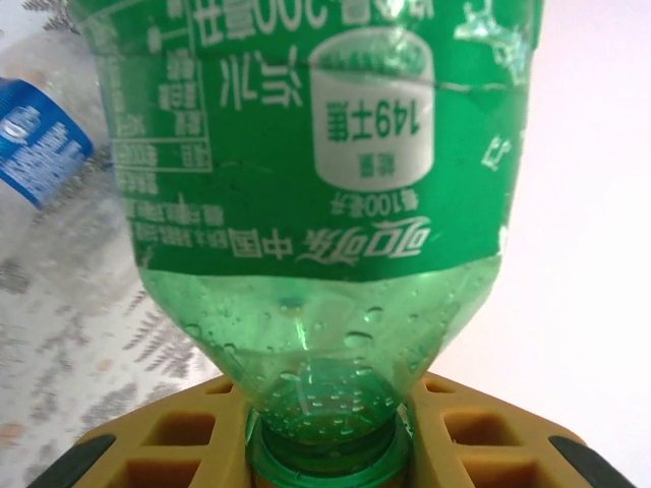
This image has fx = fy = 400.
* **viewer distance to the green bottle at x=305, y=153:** 5 centimeters
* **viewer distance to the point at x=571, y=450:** 6 centimeters
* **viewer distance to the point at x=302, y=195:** 5 centimeters
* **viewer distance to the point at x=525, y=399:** 63 centimeters
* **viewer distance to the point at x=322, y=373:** 6 centimeters
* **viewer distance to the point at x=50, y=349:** 26 centimeters
